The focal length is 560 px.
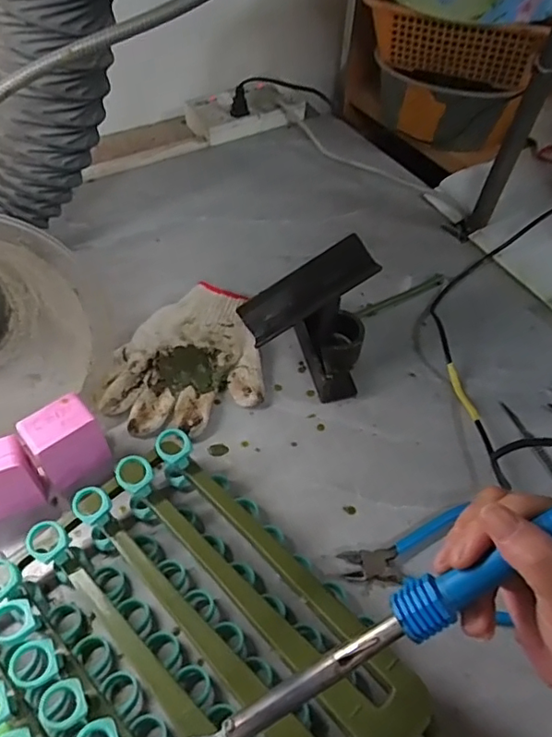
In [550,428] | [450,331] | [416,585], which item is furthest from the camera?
[450,331]

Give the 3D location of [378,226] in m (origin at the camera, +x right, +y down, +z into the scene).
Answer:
(0.135, -0.187, 0.735)

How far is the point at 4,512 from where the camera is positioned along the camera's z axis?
0.46 m

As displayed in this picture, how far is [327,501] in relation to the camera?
1.588ft

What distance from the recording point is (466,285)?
2.225ft

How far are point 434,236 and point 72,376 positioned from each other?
0.50 m

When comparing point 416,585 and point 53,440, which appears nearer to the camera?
point 416,585

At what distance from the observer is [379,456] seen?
51.6 centimetres

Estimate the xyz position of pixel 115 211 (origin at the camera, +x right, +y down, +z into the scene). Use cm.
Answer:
(-21.6, -21.1, 75.2)

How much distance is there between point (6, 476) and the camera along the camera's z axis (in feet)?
1.42

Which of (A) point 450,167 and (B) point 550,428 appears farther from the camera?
(A) point 450,167

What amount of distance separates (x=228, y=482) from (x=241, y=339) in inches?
6.53

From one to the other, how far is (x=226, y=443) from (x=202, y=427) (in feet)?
0.09

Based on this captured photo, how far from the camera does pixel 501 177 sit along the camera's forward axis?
700 mm

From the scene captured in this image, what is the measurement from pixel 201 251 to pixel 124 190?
0.550ft

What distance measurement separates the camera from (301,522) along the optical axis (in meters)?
0.47

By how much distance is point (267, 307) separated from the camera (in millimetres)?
543

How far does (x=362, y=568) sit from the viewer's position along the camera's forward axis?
1.461 ft

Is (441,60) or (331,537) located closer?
(331,537)

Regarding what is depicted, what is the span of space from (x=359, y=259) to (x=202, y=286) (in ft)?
0.61

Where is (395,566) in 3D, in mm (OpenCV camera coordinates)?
(95, 158, 445)

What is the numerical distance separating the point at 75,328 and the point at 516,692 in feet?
1.45

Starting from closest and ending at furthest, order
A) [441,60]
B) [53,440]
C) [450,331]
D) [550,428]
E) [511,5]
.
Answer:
[53,440]
[550,428]
[450,331]
[511,5]
[441,60]
